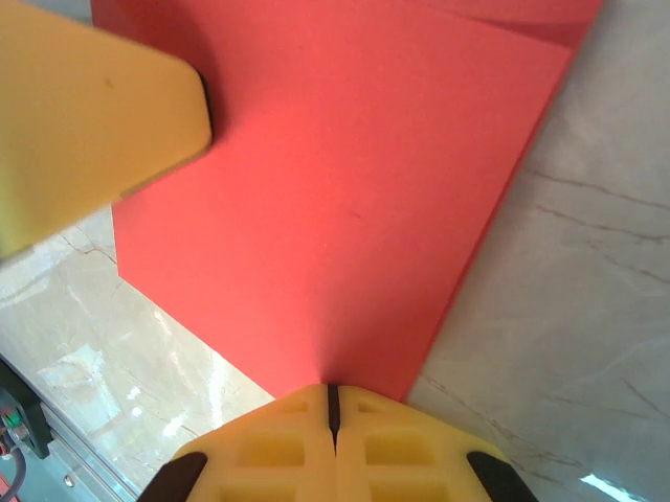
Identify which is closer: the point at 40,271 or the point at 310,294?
the point at 310,294

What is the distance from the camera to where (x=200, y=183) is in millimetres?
88

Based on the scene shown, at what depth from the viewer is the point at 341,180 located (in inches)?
2.65

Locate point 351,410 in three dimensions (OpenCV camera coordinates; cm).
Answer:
(0.4, 2.9, 7.6)

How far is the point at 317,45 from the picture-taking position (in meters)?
0.061

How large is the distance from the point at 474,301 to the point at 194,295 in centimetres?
7.3

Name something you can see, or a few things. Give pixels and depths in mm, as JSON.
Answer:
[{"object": "sheet", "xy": [335, 200], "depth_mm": 69}]

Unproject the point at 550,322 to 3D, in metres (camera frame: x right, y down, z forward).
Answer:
(0.032, 0.010, 0.059)

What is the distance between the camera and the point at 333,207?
7.0 cm

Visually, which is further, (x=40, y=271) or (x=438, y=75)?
(x=40, y=271)

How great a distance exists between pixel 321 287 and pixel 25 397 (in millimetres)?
299

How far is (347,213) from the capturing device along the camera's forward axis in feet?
0.227

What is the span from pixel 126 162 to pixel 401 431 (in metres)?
0.062

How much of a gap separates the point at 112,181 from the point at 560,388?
0.074 meters

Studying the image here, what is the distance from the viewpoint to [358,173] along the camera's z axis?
65 mm

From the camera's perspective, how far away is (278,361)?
9.6cm

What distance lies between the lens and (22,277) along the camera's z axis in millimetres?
191
